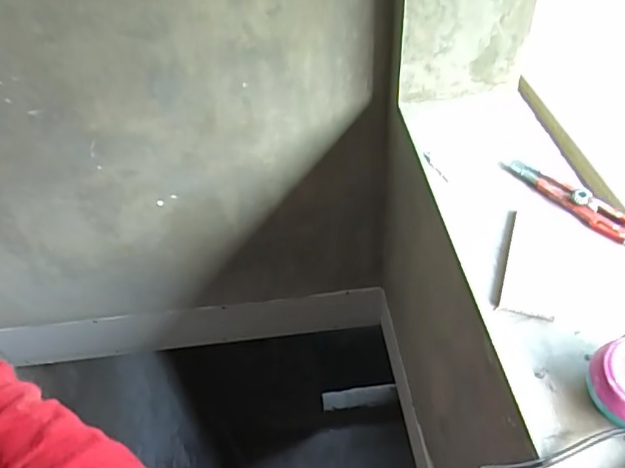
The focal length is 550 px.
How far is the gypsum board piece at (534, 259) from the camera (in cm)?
59.7
